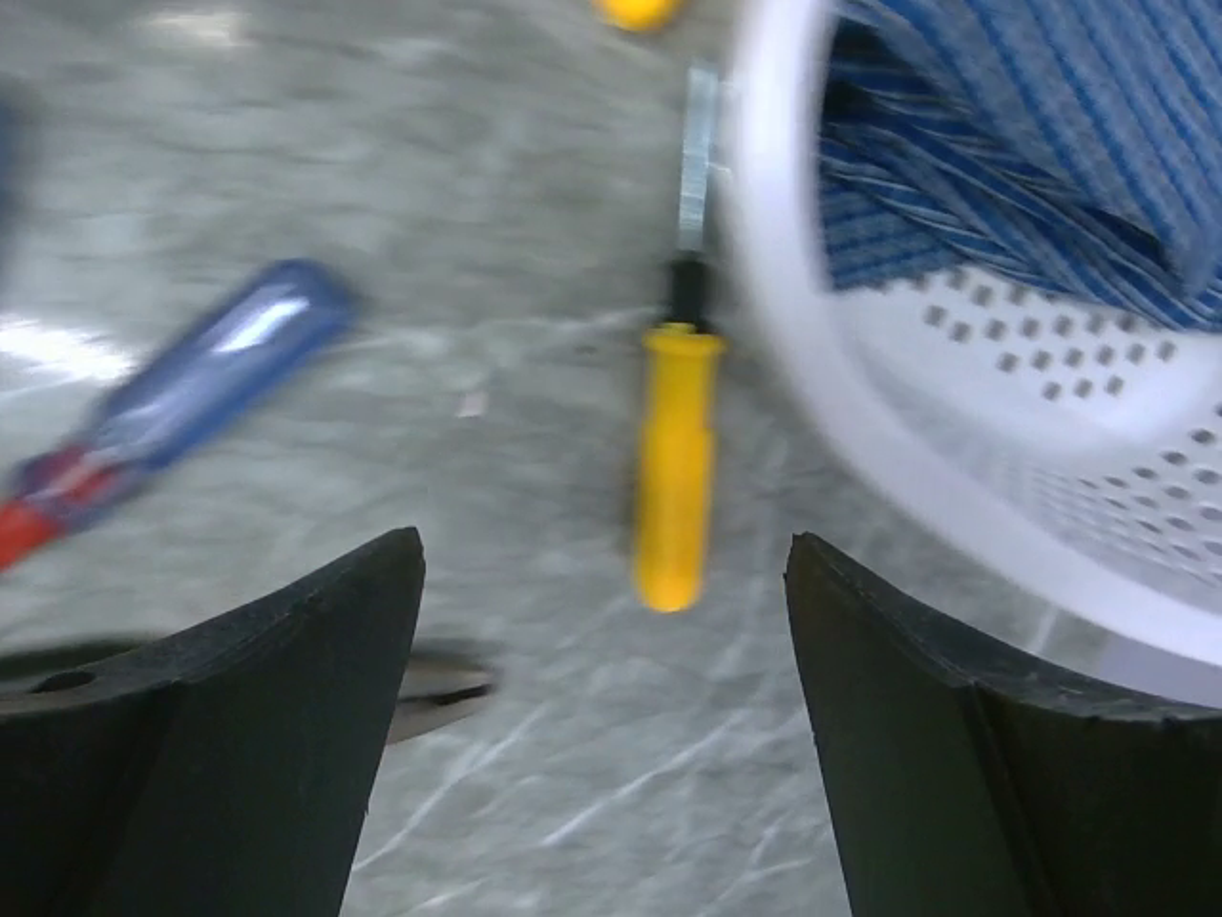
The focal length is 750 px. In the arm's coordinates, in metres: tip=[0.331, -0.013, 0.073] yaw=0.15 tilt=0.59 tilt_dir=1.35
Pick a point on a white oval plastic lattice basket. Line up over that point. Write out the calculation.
White oval plastic lattice basket: at (862, 451)
Going straight down, the gripper lands at: (555, 448)
Offset right in the image ≈ 0.051 m
Offset up in the image ≈ 0.018 m
Image right, in the arm's axes = (cos(yaw), sin(yaw)) = (cos(0.15), sin(0.15)) = (0.989, 0.149)
Image up, in the arm's axes = (-sin(yaw), cos(yaw)) = (-0.149, 0.989)
Move = offset right × image right + offset up × image up = 0.051 × (0.989, 0.149) + 0.018 × (-0.149, 0.989) = (0.048, 0.025) m
New position = tip + move = (0.331, -0.013) + (0.048, 0.025) = (0.379, 0.012) m
Length of the move = √(0.048² + 0.025²) = 0.054 m
Lined up before the move (within 0.02 m)? 0.054 ≥ 0.02, so no
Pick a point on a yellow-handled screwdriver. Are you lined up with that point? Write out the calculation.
Yellow-handled screwdriver: at (669, 469)
Going straight down, the gripper lands at: (555, 448)
Offset right in the image ≈ 0.028 m
Offset up in the image ≈ -0.004 m
Image right, in the arm's axes = (cos(yaw), sin(yaw)) = (cos(0.15), sin(0.15)) = (0.989, 0.149)
Image up, in the arm's axes = (-sin(yaw), cos(yaw)) = (-0.149, 0.989)
Move = offset right × image right + offset up × image up = 0.028 × (0.989, 0.149) + (-0.004) × (-0.149, 0.989) = (0.028, 0.000) m
New position = tip + move = (0.331, -0.013) + (0.028, 0.000) = (0.359, -0.013) m
Length of the move = √(0.028² + 0.000²) = 0.028 m
Lined up (within 0.02 m)? 0.028 ≥ 0.02, so no
